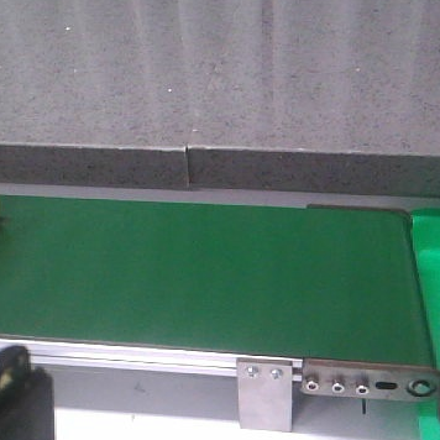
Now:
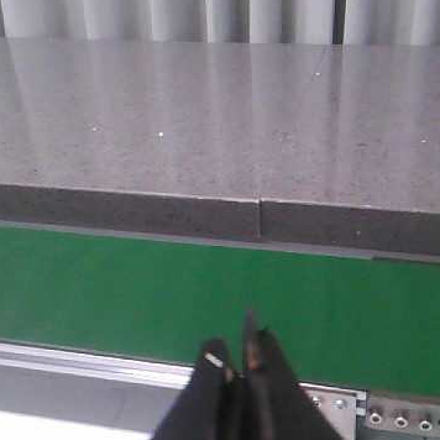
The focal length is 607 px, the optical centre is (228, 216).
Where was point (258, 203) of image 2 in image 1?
[185, 151]
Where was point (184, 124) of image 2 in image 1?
[102, 57]
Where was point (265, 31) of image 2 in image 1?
out of view
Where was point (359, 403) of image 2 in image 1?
[295, 371]
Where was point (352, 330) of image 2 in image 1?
[287, 291]
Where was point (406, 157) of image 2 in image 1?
[340, 89]
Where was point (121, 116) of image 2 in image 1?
[30, 50]
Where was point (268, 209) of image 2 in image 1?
[196, 157]
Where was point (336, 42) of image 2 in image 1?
out of view
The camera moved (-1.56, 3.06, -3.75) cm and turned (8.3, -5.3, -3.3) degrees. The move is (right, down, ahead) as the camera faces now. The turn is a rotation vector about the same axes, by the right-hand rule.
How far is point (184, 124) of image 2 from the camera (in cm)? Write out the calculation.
In image 1: (102, 57)
Lens distortion: small
Without the rotation = (102, 57) rotated by (-8.3, 5.3, 3.3) degrees = (169, 145)
Parallax in y = 145 - 124 = 21 px
Pixels from centre = 145 - 216 = -71 px
Depth = (focal length * move down - pixels from centre * move ahead) / parallax = (607 * 3.06 - (-71) * (-3.75)) / 21 = (1857.42 - 266.25) / 21 = 1591.17 / 21 = 75.8 cm
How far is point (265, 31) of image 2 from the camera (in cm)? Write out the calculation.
In image 1: out of view, so can't triangulate
Depth ≈ 113.3 cm
